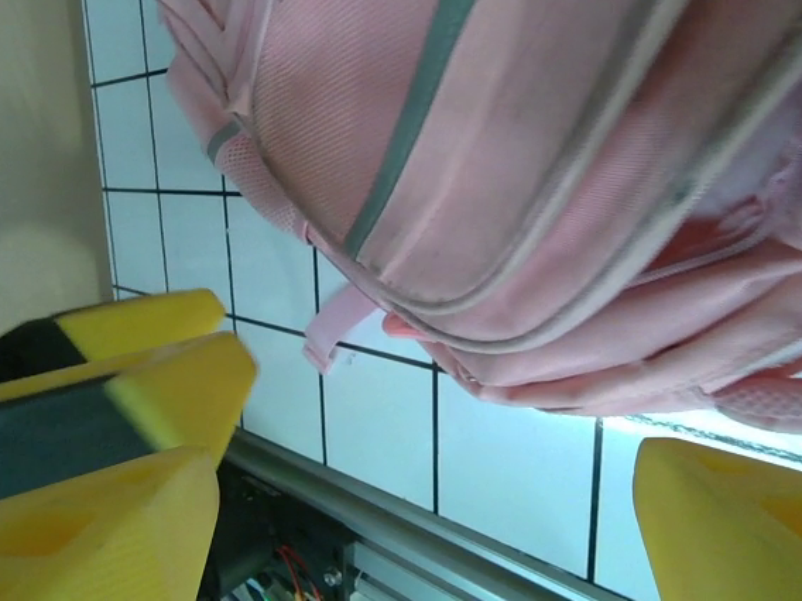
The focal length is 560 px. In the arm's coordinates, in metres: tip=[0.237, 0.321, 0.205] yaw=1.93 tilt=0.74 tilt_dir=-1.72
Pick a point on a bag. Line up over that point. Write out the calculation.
Bag: at (523, 136)
Where the gripper would land: (628, 339)
Offset right in the picture ≈ -0.020 m
Offset up in the picture ≈ 0.062 m
Picture right, in the arm's axes = (cos(yaw), sin(yaw)) = (cos(1.93), sin(1.93)) = (-0.352, 0.936)
Picture up, in the arm's axes = (-sin(yaw), cos(yaw)) = (-0.936, -0.352)
Move = offset right × picture right + offset up × picture up = -0.020 × (-0.352, 0.936) + 0.062 × (-0.936, -0.352) = (-0.051, -0.041) m
Target = tip + move = (0.237, 0.321) + (-0.051, -0.041) = (0.186, 0.280) m
Length of the move = √((-0.051)² + (-0.041)²) = 0.065 m
Lined up before moving (within 0.02 m)? 0.065 ≥ 0.02, so no
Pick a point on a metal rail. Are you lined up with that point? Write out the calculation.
Metal rail: at (383, 524)
Where the gripper would land: (628, 339)
Offset right in the picture ≈ -0.189 m
Offset up in the picture ≈ -0.179 m
Picture right, in the arm's axes = (cos(yaw), sin(yaw)) = (cos(1.93), sin(1.93)) = (-0.352, 0.936)
Picture up, in the arm's axes = (-sin(yaw), cos(yaw)) = (-0.936, -0.352)
Move = offset right × picture right + offset up × picture up = -0.189 × (-0.352, 0.936) + (-0.179) × (-0.936, -0.352) = (0.234, -0.114) m
Target = tip + move = (0.237, 0.321) + (0.234, -0.114) = (0.471, 0.207) m
Length of the move = √(0.234² + (-0.114)²) = 0.260 m
Lined up (within 0.02 m)? 0.260 ≥ 0.02, so no
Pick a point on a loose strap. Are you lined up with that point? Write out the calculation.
Loose strap: at (336, 326)
Where the gripper would land: (628, 339)
Offset right in the picture ≈ -0.216 m
Offset up in the picture ≈ -0.041 m (measured parallel to the ground, though from here the point appears above the landing spot)
Picture right, in the arm's axes = (cos(yaw), sin(yaw)) = (cos(1.93), sin(1.93)) = (-0.352, 0.936)
Picture up, in the arm's axes = (-sin(yaw), cos(yaw)) = (-0.936, -0.352)
Move = offset right × picture right + offset up × picture up = -0.216 × (-0.352, 0.936) + (-0.041) × (-0.936, -0.352) = (0.114, -0.188) m
Target = tip + move = (0.237, 0.321) + (0.114, -0.188) = (0.351, 0.133) m
Length of the move = √(0.114² + (-0.188)²) = 0.220 m
Lined up (within 0.02 m)? 0.220 ≥ 0.02, so no
